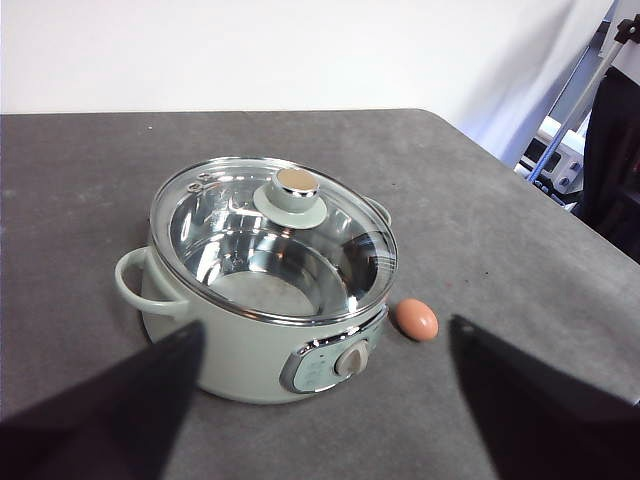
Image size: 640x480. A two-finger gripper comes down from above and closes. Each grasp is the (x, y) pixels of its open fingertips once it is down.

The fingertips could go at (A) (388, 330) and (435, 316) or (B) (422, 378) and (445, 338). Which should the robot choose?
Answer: A

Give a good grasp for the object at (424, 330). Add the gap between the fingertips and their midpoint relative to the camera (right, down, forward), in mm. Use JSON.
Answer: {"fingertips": [[397, 342], [445, 327]], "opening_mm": 81, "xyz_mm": [118, 118, 569]}

